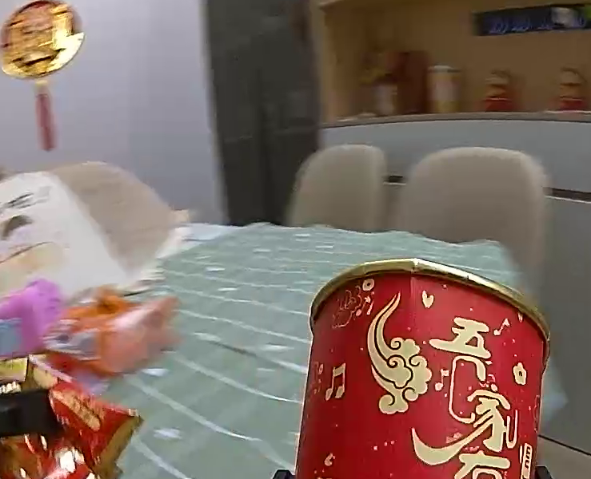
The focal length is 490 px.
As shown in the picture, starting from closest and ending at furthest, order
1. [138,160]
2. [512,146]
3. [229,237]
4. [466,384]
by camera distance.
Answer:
[466,384] → [229,237] → [512,146] → [138,160]

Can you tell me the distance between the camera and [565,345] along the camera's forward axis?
3.802ft

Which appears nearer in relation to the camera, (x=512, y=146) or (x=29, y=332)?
(x=29, y=332)

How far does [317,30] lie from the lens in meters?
1.734

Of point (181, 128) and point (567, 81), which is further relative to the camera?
point (181, 128)

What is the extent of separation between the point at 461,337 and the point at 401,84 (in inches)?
71.13

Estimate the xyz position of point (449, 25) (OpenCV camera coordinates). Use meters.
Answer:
(0.483, -0.779, 1.581)

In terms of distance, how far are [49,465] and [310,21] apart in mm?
1825

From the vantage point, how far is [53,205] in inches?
28.82

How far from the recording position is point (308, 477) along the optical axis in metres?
0.088

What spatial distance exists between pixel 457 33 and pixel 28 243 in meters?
1.459

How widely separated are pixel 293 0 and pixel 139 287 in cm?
150.6

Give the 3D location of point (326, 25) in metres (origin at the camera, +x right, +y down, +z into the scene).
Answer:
(0.074, -0.803, 1.732)

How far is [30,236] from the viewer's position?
696 mm

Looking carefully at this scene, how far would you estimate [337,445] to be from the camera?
3.37 inches

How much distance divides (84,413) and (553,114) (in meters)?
1.227

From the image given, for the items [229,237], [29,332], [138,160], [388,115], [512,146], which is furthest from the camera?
[138,160]

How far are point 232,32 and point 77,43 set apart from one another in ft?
2.357

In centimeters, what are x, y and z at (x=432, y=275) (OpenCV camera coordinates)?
(2.6, 0.7, 9.2)

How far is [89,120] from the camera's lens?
6.988 feet

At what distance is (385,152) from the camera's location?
1.577 m

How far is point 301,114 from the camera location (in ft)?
6.321
